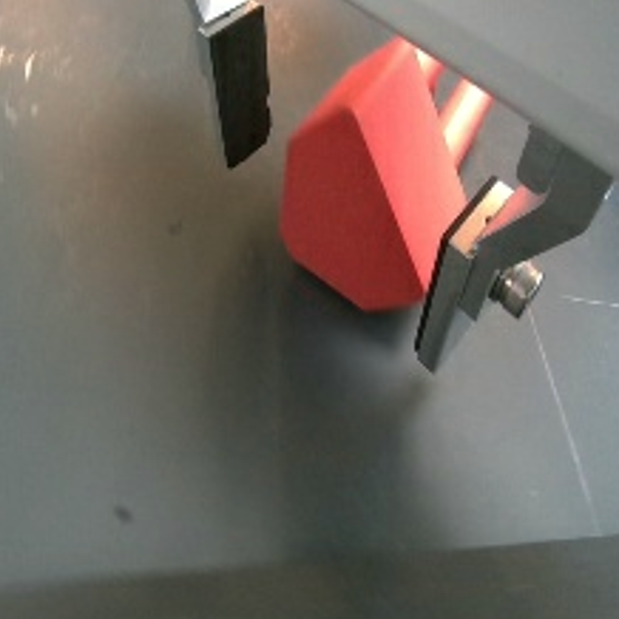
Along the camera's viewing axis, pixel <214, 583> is 11 centimetres out.
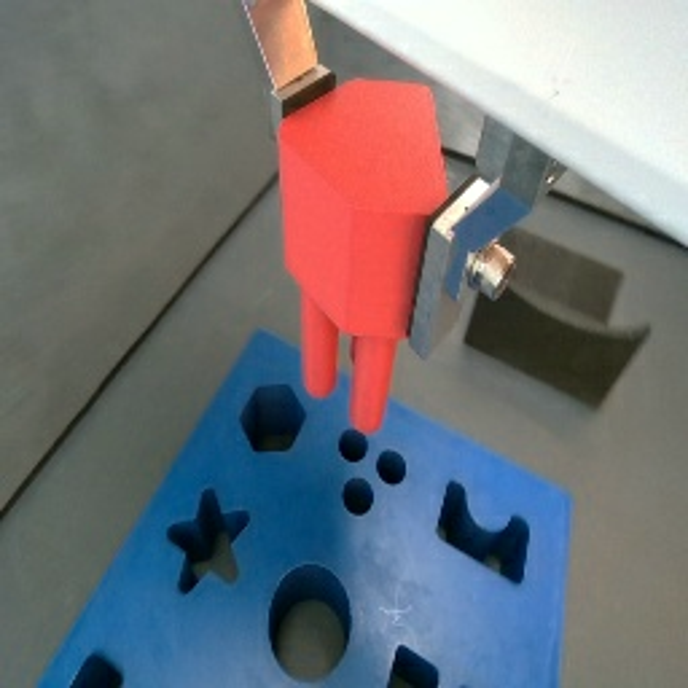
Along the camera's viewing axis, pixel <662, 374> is 38 centimetres out.
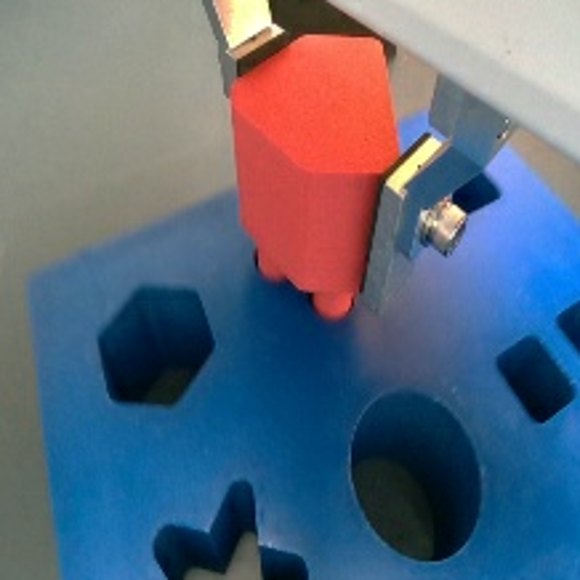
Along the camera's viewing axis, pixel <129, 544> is 12 centimetres out.
